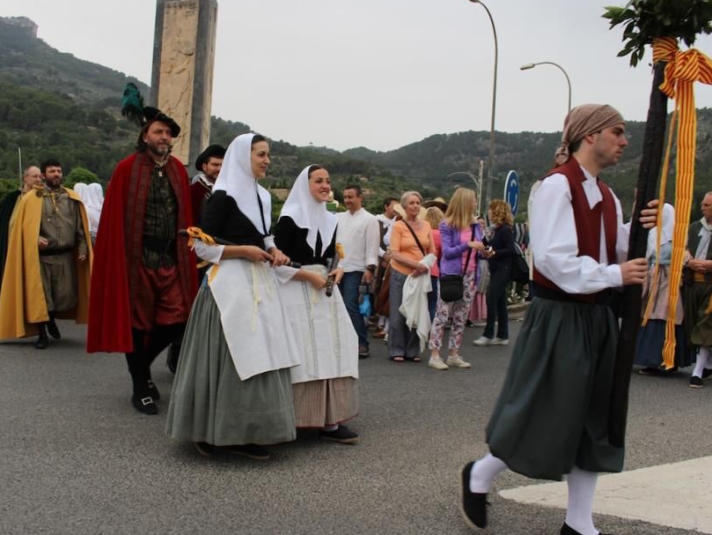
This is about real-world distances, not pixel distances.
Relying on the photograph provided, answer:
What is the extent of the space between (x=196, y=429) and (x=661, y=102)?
3.11 m

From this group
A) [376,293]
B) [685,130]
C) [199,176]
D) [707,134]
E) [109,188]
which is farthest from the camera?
[707,134]

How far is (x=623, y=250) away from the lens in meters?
3.70

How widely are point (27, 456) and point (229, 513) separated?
1.54m

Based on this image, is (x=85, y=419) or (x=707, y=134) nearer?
(x=85, y=419)

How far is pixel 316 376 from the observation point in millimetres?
5198

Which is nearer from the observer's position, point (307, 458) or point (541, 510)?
point (541, 510)

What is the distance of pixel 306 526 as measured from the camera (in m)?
3.75

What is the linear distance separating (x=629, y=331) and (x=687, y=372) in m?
6.39

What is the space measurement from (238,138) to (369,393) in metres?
2.87

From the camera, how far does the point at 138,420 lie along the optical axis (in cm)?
566

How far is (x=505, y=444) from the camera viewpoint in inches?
137

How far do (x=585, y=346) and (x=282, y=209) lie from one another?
2.67 m

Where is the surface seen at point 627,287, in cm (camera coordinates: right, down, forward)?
(115, 9, 341)

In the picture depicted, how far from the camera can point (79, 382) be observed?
22.6 feet

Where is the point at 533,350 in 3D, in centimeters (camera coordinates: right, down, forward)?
(78, 36, 352)

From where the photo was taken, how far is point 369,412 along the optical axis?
20.6 feet

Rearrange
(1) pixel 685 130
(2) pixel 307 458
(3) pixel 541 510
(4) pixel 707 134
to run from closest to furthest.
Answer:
(1) pixel 685 130
(3) pixel 541 510
(2) pixel 307 458
(4) pixel 707 134

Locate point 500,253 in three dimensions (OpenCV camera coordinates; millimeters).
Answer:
(1860, -183, 10351)

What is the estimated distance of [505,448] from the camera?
3.48 metres

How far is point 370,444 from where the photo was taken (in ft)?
17.4

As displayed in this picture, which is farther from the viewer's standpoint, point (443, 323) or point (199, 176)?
point (443, 323)

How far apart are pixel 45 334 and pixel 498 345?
5686 mm
